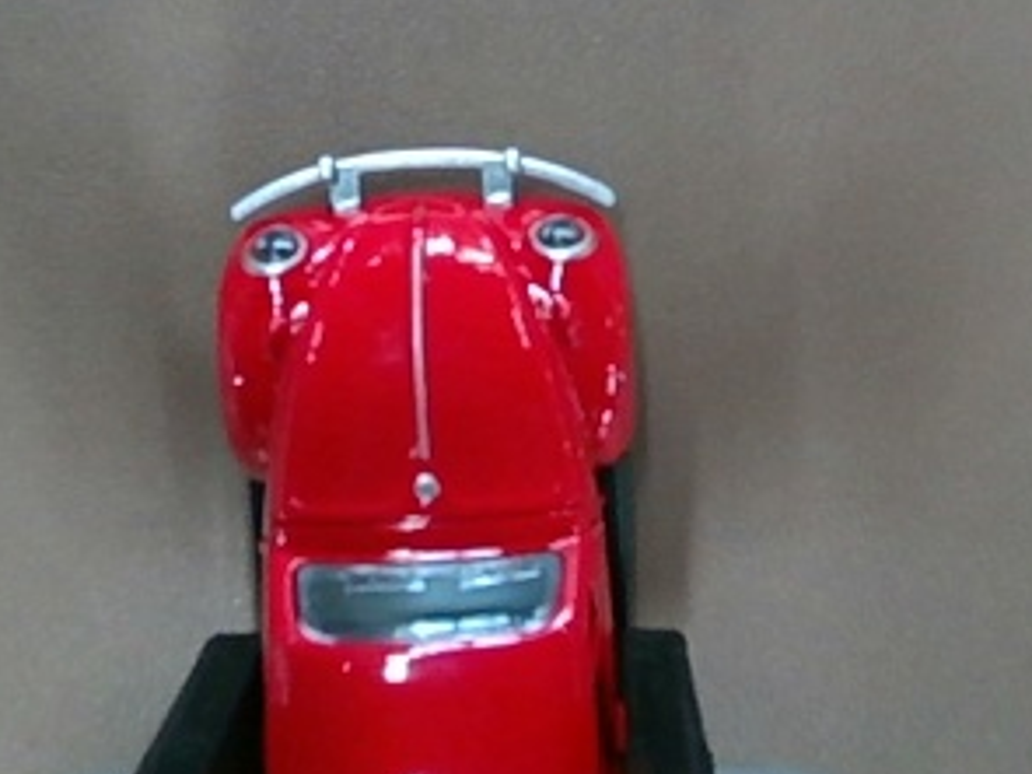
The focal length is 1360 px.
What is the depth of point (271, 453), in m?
0.14
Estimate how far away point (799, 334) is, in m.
0.16
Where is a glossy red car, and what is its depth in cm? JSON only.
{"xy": [425, 344], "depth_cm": 13.7}
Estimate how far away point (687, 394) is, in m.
0.16
